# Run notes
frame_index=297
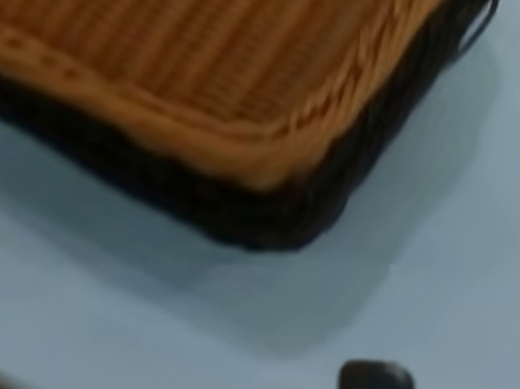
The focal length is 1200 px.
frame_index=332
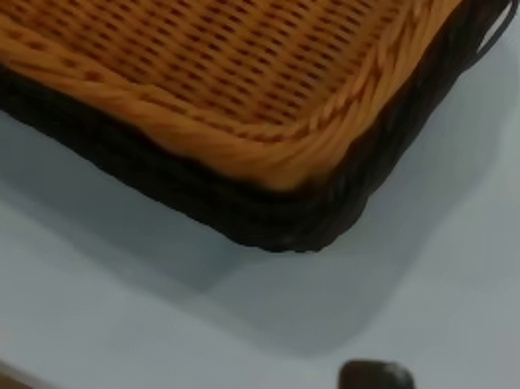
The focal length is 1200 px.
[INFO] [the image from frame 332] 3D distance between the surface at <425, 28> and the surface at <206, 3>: 0.152 m.
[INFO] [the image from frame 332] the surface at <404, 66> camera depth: 0.416 m.
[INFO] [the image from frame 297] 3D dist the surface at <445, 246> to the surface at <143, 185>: 0.154 m.
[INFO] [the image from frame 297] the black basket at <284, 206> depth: 0.441 m.
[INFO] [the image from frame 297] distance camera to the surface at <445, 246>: 0.535 m.
